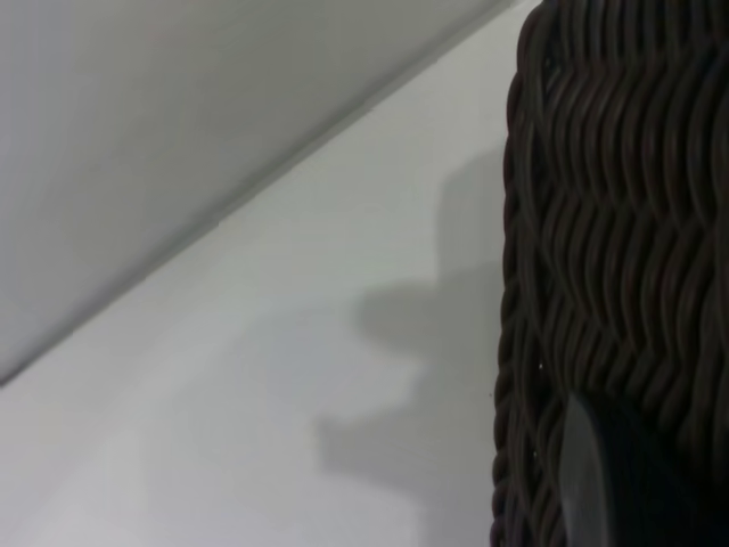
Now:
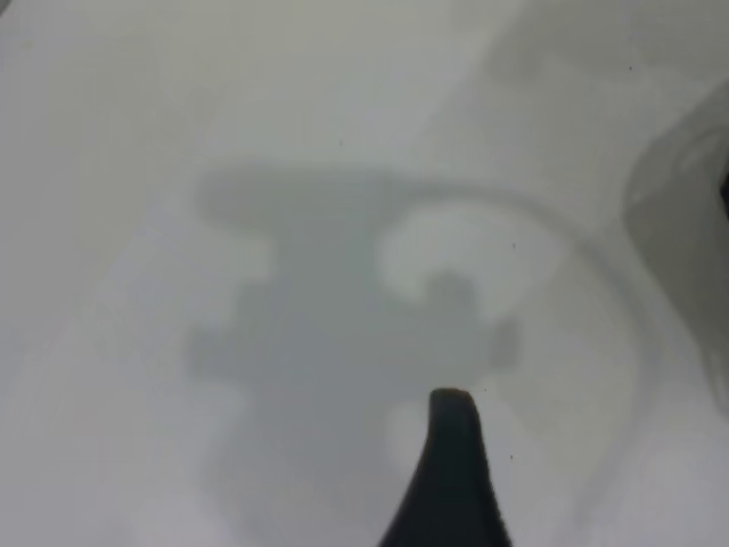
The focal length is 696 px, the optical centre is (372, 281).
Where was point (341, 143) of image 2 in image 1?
[481, 388]
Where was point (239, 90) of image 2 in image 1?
[401, 317]
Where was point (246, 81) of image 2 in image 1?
[410, 310]
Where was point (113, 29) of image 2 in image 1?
[311, 239]
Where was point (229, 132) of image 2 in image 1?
[381, 351]
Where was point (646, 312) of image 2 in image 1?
out of view
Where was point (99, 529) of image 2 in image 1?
out of view
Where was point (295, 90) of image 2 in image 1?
[451, 330]
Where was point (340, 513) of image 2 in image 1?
out of view
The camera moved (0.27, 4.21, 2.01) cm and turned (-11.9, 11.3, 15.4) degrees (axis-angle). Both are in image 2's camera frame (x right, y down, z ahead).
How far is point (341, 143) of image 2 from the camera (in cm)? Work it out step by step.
Same point in image 1: (481, 388)
Lens distortion: small
With the camera's turn undone = (481, 388) rotated by (11.9, -11.3, -15.4) degrees = (348, 230)
Shift in y = 230 − 143 = 87 px
Pixels from centre = 230 − 281 = -51 px
Depth = (focal length × move down − pixels from centre × move ahead) / shift = (696 × 4.21 − (-51) × 2.01) / 87 = (2930.16 − (-102.51)) / 87 = 3032.67 / 87 = 34.9 cm
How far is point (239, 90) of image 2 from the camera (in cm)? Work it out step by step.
Same point in image 1: (401, 317)
Lens distortion: small
With the camera's turn undone = (401, 317) rotated by (11.9, -11.3, -15.4) degrees = (253, 182)
Shift in y = 182 − 90 = 92 px
Pixels from centre = 182 − 281 = -99 px
Depth = (focal length × move down − pixels from centre × move ahead) / shift = (696 × 4.21 − (-99) × 2.01) / 92 = (2930.16 − (-198.99)) / 92 = 3129.15 / 92 = 34.0 cm
